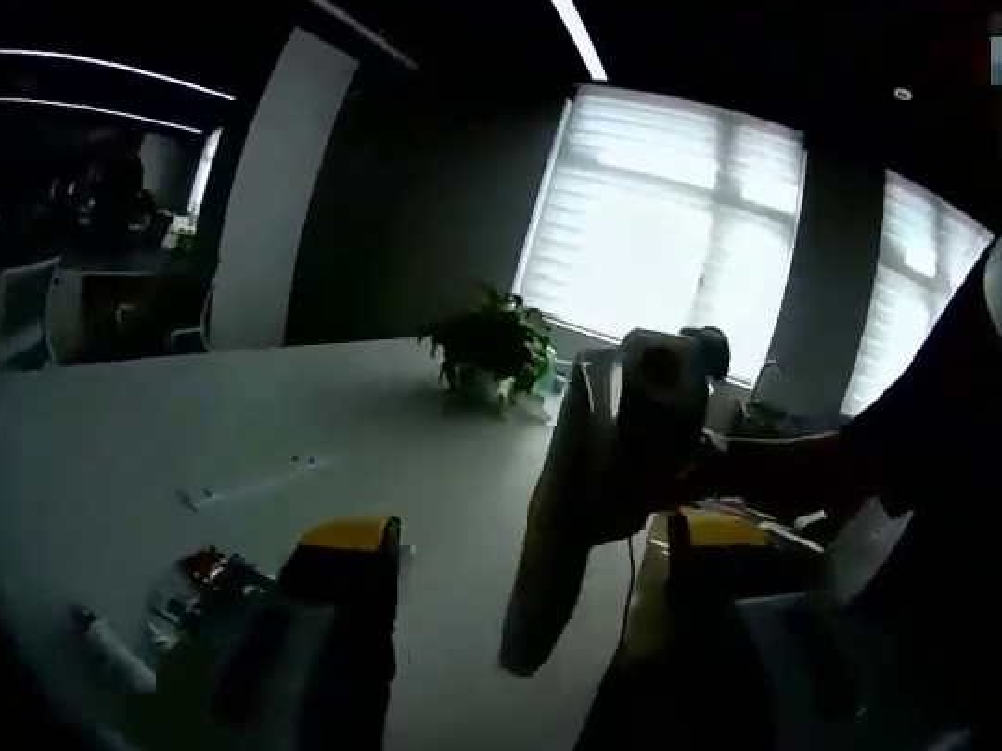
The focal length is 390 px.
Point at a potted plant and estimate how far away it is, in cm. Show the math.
Location: (496, 345)
Endpoints: (466, 312), (524, 393)
Apparent span = √((524 - 466)² + (393 - 312)²) = 100 px
Physical span ≈ 30.5 cm
Distance from the camera = focal length · physical span / apparent span = 390 · 30.5 / 100 = 119.0 cm
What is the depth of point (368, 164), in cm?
315.3
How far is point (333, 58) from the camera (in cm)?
216.4
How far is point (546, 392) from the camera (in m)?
1.494
